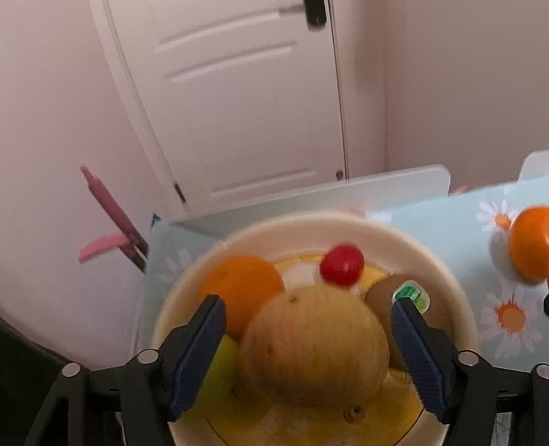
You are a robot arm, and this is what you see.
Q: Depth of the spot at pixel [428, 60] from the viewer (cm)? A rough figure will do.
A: ~61 cm
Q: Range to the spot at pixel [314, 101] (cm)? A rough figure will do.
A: ~102 cm
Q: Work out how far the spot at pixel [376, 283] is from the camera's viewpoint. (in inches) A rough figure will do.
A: ~6 in
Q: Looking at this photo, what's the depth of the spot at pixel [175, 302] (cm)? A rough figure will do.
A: ~19 cm
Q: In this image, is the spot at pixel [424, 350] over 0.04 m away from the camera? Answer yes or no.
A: Yes
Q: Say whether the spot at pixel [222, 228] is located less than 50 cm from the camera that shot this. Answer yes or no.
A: Yes
